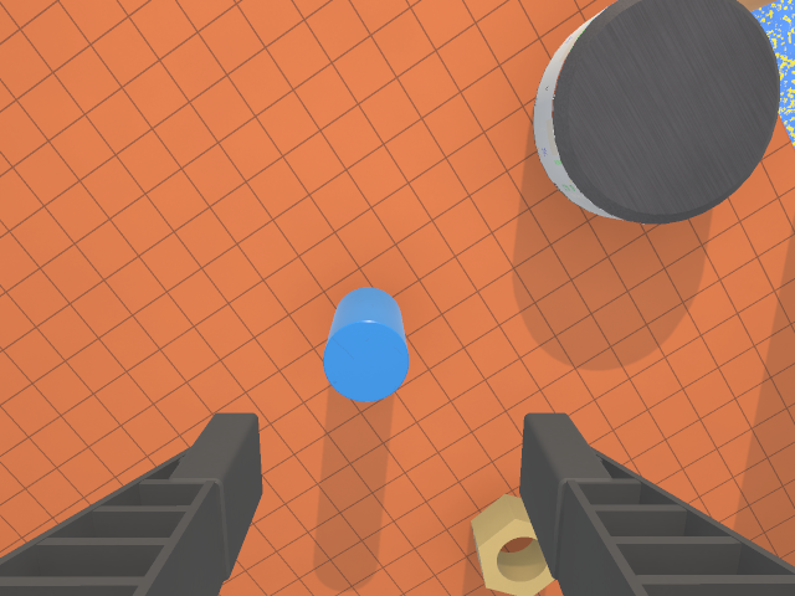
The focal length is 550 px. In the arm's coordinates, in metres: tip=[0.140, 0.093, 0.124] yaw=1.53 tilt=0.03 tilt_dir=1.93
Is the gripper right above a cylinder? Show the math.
Cylinder: pixel (367, 347)
Going straight down, the gripper lands at: (385, 347)
Error right in the picture: about -0.006 m
Error up in the picture: about 0.001 m
Picture right, in the arm's axes = (cos(yaw), sin(yaw)) = (cos(1.53), sin(1.53)) = (0.041, 0.999)
Picture up, in the arm's axes = (-sin(yaw), cos(yaw)) = (-0.999, 0.041)
Move = error right * picture right + error up * picture up = -0.006 * (0.041, 0.999) + 0.001 * (-0.999, 0.041) = (-0.001, -0.006) m
Goal = tip + move = (0.140, 0.093) + (-0.001, -0.006) = (0.139, 0.087) m
Length of the move = sqrt((-0.001)^2 + (-0.006)^2) = 0.006 m
Lined up (within 0.02 m)? 0.006 < 0.02, so yes
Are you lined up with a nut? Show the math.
Nut: pixel (509, 566)
Going straight down, the gripper lands at: (385, 347)
Error right in the picture: about 0.062 m
Error up in the picture: about -0.128 m
Picture right, in the arm's axes = (cos(yaw), sin(yaw)) = (cos(1.53), sin(1.53)) = (0.041, 0.999)
Picture up, in the arm's axes = (-sin(yaw), cos(yaw)) = (-0.999, 0.041)
Move = error right * picture right + error up * picture up = 0.062 * (0.041, 0.999) + (-0.128) * (-0.999, 0.041) = (0.130, 0.057) m
Goal = tip + move = (0.140, 0.093) + (0.130, 0.057) = (0.270, 0.150) m
Length of the move = sqrt(0.130^2 + 0.057^2) = 0.142 m
Lined up (within 0.02 m)? 0.142 >= 0.02, so no
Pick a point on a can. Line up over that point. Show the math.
Can: pixel (657, 108)
Going straight down, the gripper lands at: (385, 347)
Error right in the picture: about 0.099 m
Error up in the picture: about 0.083 m
Picture right, in the arm's axes = (cos(yaw), sin(yaw)) = (cos(1.53), sin(1.53)) = (0.041, 0.999)
Picture up, in the arm's axes = (-sin(yaw), cos(yaw)) = (-0.999, 0.041)
Move = error right * picture right + error up * picture up = 0.099 * (0.041, 0.999) + 0.083 * (-0.999, 0.041) = (-0.079, 0.102) m
Goal = tip + move = (0.140, 0.093) + (-0.079, 0.102) = (0.061, 0.195) m
Length of the move = sqrt((-0.079)^2 + 0.102^2) = 0.129 m
Lined up before the move (within 0.02 m)? 0.129 >= 0.02, so no
